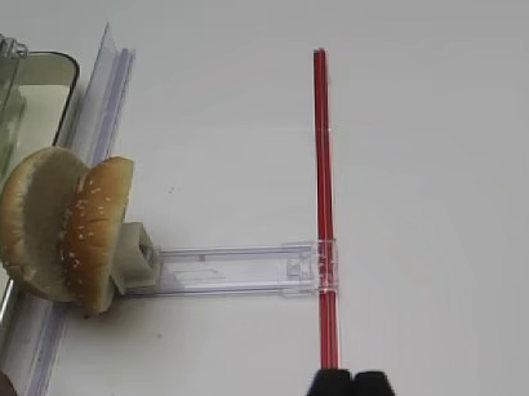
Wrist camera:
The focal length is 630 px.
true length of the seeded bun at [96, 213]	0.08 meters
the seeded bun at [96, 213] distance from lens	0.33 meters
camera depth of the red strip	0.39 meters
